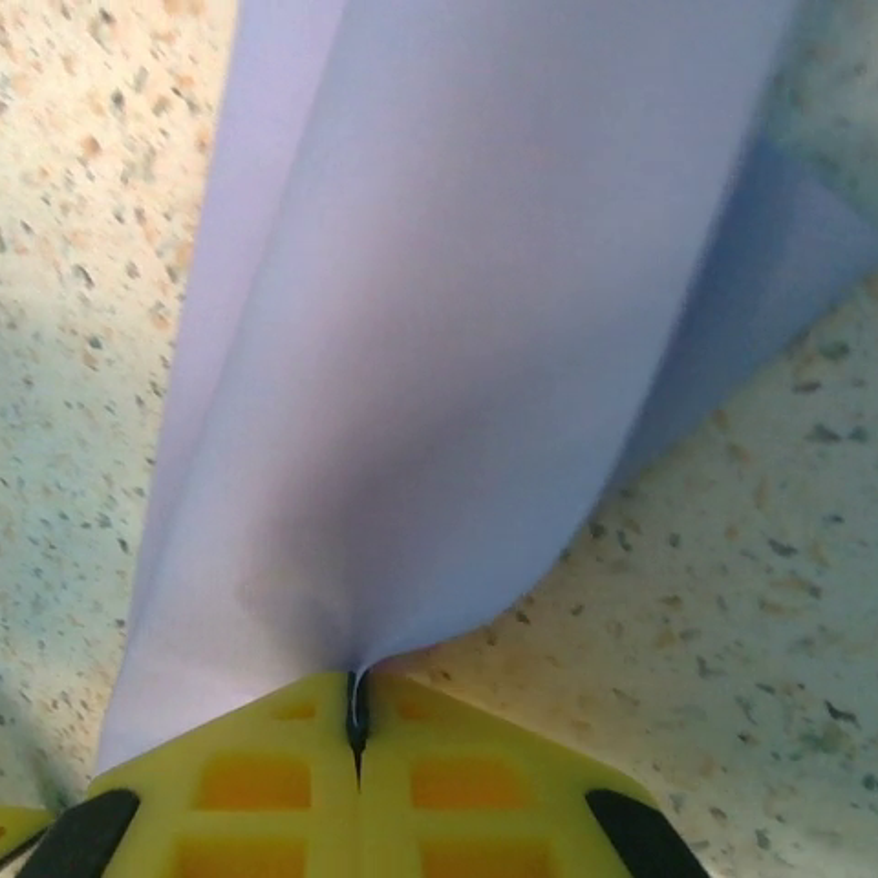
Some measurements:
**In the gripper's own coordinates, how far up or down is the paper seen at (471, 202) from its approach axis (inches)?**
up 2.5

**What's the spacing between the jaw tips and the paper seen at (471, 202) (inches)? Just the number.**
2.5

